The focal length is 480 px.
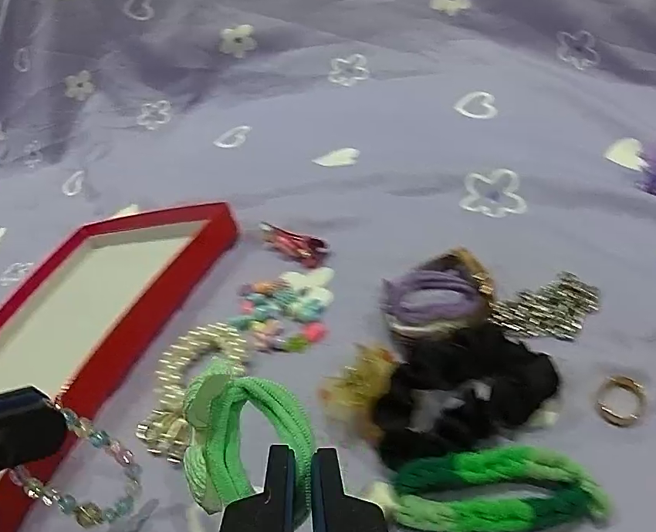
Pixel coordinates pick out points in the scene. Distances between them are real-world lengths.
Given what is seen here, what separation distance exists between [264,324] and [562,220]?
0.199 metres

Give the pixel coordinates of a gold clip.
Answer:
(355, 387)

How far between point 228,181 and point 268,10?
0.240m

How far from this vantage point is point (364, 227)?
32.1 cm

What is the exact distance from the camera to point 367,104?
0.449 metres

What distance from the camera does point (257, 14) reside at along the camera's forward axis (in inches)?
19.89

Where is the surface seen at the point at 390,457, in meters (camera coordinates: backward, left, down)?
(-0.181, -0.026, 0.077)

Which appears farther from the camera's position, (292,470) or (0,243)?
(0,243)

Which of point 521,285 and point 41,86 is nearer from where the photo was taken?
point 521,285

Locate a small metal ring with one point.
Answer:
(622, 399)

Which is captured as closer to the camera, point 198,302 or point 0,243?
point 198,302

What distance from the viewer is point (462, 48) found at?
1.460 ft

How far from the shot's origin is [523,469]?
0.505 feet

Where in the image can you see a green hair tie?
[248, 433]

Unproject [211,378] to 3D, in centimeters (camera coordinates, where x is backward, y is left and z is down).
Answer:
(-13.2, 3.4, 3.2)

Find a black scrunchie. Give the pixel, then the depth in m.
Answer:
(471, 393), 0.188 m

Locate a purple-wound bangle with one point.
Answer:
(432, 293)

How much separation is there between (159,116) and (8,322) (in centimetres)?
30.6

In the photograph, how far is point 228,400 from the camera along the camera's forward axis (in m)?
0.132

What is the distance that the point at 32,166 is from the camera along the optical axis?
61.0cm

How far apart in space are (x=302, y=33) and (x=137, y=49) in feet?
0.696

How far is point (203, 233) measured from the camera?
13.18 inches
